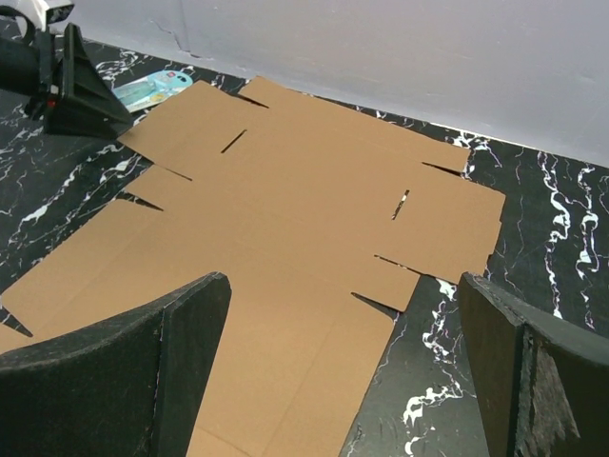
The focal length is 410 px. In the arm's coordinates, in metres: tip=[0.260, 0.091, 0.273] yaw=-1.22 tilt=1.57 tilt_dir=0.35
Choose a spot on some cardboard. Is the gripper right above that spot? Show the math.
Cardboard: pixel (282, 176)
Where the gripper would land: (329, 452)
Error right in the image ≈ -0.077 m
Error up in the image ≈ 0.332 m
Image right, in the arm's axes = (cos(yaw), sin(yaw)) = (cos(-1.22), sin(-1.22)) = (0.344, -0.939)
Image up, in the arm's axes = (-sin(yaw), cos(yaw)) = (0.939, 0.344)
Move = error right × image right + error up × image up = -0.077 × (0.344, -0.939) + 0.332 × (0.939, 0.344) = (0.285, 0.187) m
Target = tip + move = (0.260, 0.091) + (0.285, 0.187) = (0.545, 0.278) m
Length of the move = √(0.285² + 0.187²) = 0.341 m
Lined up (within 0.02 m)? 0.341 ≥ 0.02, so no
